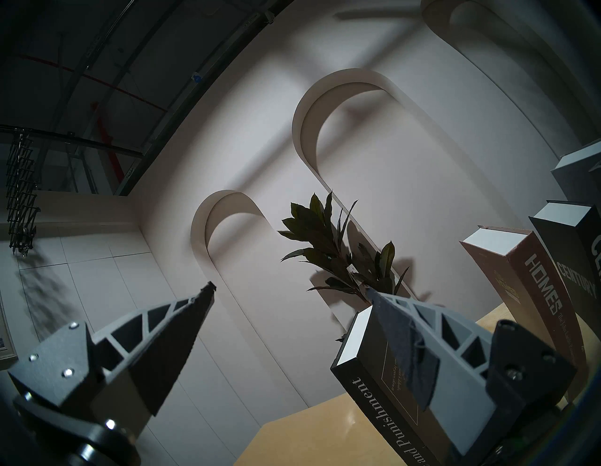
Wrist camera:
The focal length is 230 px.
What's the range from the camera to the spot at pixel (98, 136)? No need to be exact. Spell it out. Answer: three hundred sixteen centimetres
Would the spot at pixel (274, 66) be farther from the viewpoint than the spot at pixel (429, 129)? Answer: yes
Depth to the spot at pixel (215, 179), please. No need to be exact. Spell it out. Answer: one hundred ninety centimetres
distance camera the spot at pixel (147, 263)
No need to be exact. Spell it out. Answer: two hundred five centimetres
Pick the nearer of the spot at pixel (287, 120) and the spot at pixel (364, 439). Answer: the spot at pixel (364, 439)
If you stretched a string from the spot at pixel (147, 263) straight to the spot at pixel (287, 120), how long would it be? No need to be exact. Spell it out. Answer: one hundred eighty centimetres
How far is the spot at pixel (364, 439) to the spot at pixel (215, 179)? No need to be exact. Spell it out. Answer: one hundred ninety-two centimetres
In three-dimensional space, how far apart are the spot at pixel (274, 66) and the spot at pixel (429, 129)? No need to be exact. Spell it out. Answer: one hundred twenty-six centimetres
